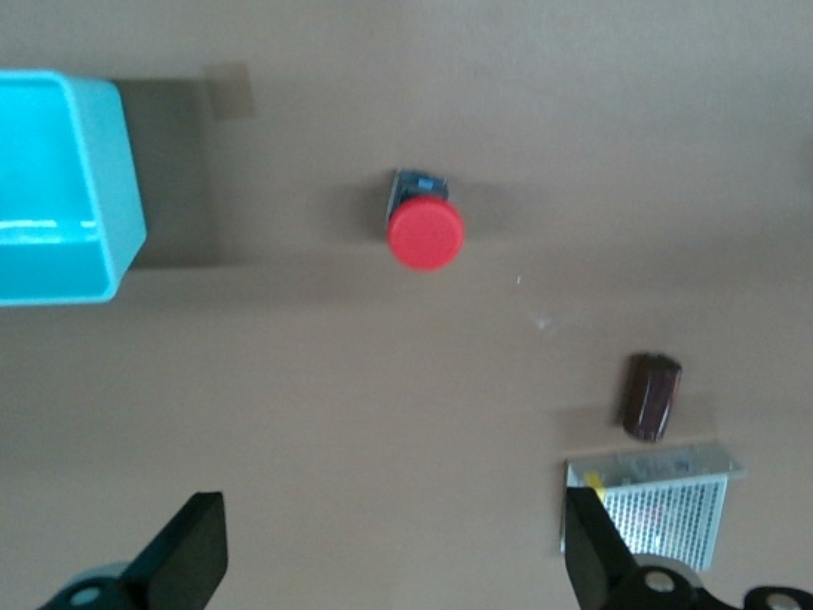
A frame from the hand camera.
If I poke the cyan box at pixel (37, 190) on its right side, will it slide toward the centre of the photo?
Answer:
no
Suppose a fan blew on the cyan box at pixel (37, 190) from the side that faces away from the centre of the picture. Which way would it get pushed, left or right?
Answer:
right
